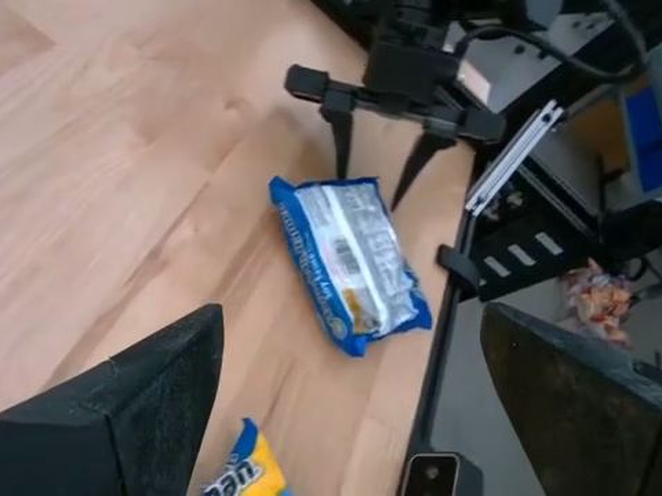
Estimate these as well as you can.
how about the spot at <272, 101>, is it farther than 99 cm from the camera No.
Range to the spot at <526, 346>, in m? Estimated at 0.088 m.
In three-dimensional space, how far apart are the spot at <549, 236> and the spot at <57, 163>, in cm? The distance is about 59.0 cm.
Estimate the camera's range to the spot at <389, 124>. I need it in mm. About 497 mm.
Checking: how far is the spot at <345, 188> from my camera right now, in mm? Depth: 368 mm.
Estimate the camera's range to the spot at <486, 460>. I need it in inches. About 53.1 in from the camera.
